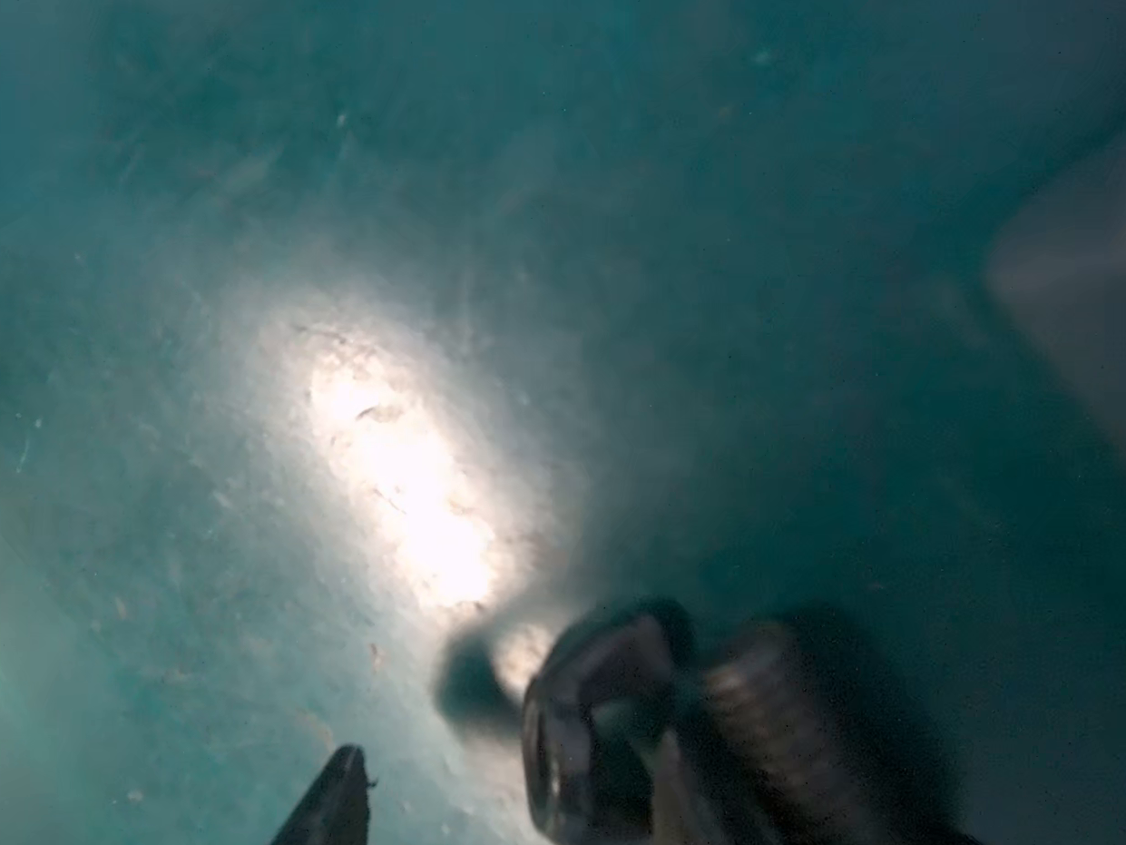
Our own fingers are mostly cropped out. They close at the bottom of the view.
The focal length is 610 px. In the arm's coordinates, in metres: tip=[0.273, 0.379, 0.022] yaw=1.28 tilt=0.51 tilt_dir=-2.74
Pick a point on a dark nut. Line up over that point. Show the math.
Dark nut: at (587, 767)
Spot straight below the gripper: (526, 796)
Gap right in the image ≈ 0.009 m
Gap up in the image ≈ 0.007 m
Image right, in the arm's axes = (cos(yaw), sin(yaw)) = (cos(1.28), sin(1.28)) = (0.287, 0.958)
Image up, in the arm's axes = (-sin(yaw), cos(yaw)) = (-0.958, 0.287)
Move = gap right * image right + gap up * image up = 0.009 * (0.287, 0.958) + 0.007 * (-0.958, 0.287) = (-0.004, 0.011) m
New position = tip + move = (0.273, 0.379) + (-0.004, 0.011) = (0.269, 0.390) m
Distance to move = sqrt((-0.004)^2 + 0.011^2) = 0.012 m
Lined up to begin with (within 0.02 m)? 0.012 < 0.02, so yes
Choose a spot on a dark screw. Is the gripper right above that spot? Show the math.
Dark screw: at (796, 753)
Spot straight below the gripper: (526, 796)
Gap right in the image ≈ 0.038 m
Gap up in the image ≈ 0.018 m
Image right, in the arm's axes = (cos(yaw), sin(yaw)) = (cos(1.28), sin(1.28)) = (0.287, 0.958)
Image up, in the arm's axes = (-sin(yaw), cos(yaw)) = (-0.958, 0.287)
Move = gap right * image right + gap up * image up = 0.038 * (0.287, 0.958) + 0.018 * (-0.958, 0.287) = (-0.006, 0.042) m
New position = tip + move = (0.273, 0.379) + (-0.006, 0.042) = (0.267, 0.421) m
Distance to move = sqrt((-0.006)^2 + 0.042^2) = 0.042 m
Lined up (within 0.02 m)? 0.042 >= 0.02, so no
